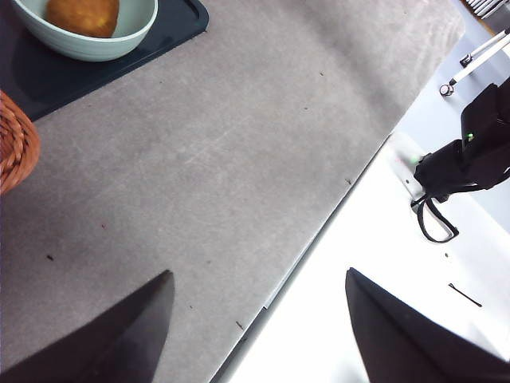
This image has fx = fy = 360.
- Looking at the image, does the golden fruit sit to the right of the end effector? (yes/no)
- No
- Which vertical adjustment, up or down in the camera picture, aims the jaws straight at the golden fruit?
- It's up.
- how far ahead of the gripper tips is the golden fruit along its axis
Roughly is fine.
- I'd say 9 inches.
